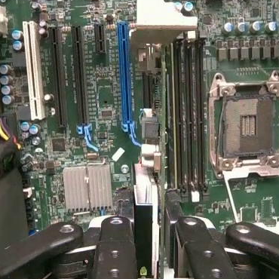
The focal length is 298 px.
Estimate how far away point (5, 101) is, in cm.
26.9
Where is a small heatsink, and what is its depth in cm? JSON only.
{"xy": [87, 188], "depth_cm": 28.3}
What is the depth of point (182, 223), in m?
0.110
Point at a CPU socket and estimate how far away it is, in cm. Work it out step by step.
Pixel: (249, 121)
Opposite edges: (247, 83), (249, 171)
Size in pixels = √((249 - 247)² + (171 - 83)²) = 88 px
Physical size ≈ 8.5 cm
Distance from the camera = focal length × physical size / size in pixels = 298 × 8.5 / 88 = 28.8 cm
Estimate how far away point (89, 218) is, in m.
0.292
